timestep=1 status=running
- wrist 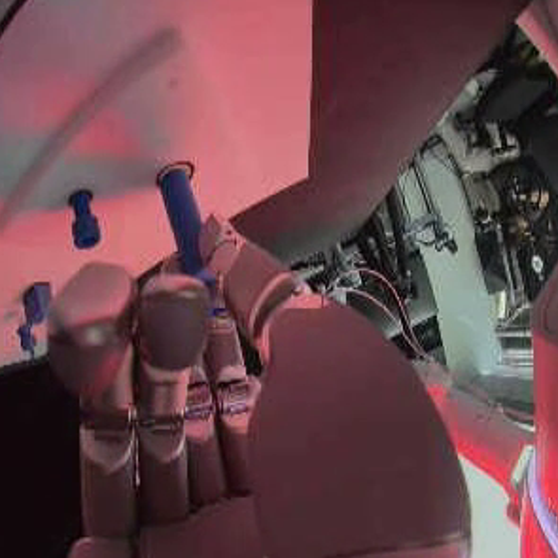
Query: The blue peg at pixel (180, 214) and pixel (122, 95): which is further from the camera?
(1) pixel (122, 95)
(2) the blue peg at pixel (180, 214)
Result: (2) the blue peg at pixel (180, 214)
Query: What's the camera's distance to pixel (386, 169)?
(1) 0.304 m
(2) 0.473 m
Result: (1) 0.304 m
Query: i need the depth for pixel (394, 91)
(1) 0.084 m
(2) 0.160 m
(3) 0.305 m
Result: (2) 0.160 m
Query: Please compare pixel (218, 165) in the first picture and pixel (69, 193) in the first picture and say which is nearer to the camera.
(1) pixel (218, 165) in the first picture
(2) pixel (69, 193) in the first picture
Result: (2) pixel (69, 193) in the first picture
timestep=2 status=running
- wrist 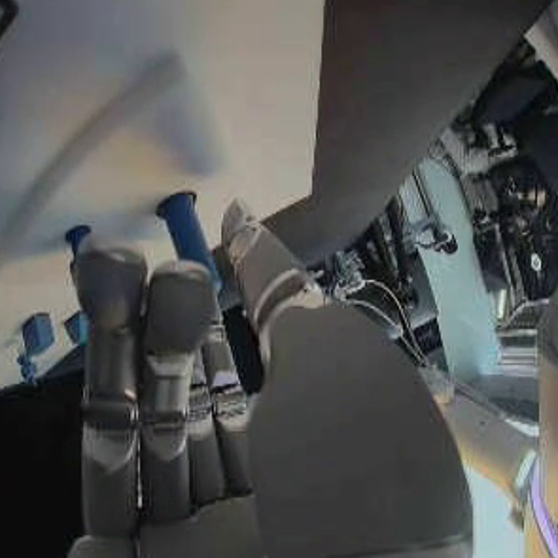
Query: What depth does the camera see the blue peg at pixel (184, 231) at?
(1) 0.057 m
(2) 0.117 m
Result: (2) 0.117 m
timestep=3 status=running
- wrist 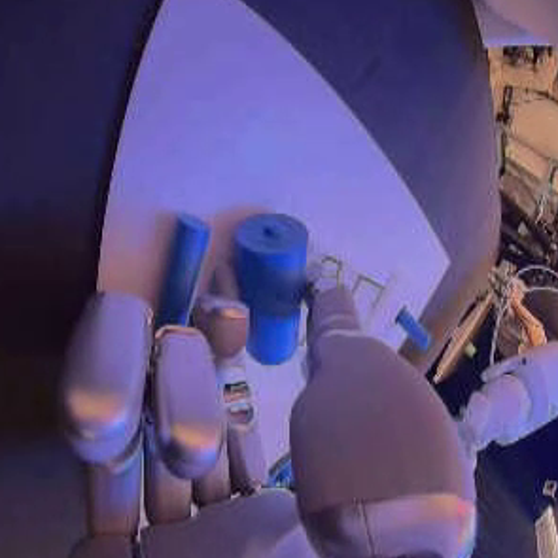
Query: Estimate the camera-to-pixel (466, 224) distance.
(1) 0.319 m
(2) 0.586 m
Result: (1) 0.319 m
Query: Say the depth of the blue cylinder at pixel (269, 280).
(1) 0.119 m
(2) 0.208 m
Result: (1) 0.119 m
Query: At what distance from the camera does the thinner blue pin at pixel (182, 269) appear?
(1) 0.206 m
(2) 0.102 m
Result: (2) 0.102 m
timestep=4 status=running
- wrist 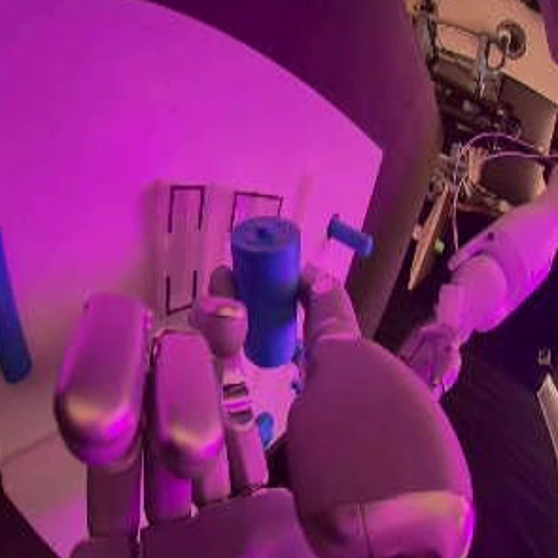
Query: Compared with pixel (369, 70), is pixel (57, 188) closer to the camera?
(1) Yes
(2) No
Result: (1) Yes
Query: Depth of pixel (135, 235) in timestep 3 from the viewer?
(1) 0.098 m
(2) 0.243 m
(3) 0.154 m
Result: (1) 0.098 m
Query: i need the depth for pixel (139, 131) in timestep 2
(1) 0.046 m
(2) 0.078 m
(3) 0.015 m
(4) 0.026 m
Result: (2) 0.078 m
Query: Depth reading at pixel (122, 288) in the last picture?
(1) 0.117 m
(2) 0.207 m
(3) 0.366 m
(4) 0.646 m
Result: (1) 0.117 m
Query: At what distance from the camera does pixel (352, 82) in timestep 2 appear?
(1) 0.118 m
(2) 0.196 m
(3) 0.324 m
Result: (1) 0.118 m
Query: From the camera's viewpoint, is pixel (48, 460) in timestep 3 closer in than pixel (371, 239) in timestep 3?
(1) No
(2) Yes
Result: (2) Yes
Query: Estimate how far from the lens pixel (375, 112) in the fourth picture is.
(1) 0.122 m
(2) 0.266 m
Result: (2) 0.266 m
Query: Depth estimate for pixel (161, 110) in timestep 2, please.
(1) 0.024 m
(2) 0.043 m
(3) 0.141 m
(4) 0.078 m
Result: (4) 0.078 m
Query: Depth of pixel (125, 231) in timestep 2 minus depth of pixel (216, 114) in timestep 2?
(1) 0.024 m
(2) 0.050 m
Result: (1) 0.024 m
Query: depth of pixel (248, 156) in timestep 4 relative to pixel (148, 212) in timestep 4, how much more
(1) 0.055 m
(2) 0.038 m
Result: (2) 0.038 m
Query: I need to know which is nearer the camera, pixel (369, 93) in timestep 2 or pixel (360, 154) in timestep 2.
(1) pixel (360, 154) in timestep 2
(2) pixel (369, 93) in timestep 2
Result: (2) pixel (369, 93) in timestep 2
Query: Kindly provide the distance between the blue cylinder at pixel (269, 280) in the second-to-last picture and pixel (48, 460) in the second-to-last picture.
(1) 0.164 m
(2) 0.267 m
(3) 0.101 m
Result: (1) 0.164 m
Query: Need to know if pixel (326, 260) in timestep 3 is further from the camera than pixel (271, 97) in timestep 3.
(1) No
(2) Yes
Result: (2) Yes
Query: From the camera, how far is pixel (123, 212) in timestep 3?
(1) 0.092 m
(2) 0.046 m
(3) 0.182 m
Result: (1) 0.092 m
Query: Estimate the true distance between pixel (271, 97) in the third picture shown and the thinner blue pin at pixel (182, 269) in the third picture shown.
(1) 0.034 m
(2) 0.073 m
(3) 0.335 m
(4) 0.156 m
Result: (2) 0.073 m
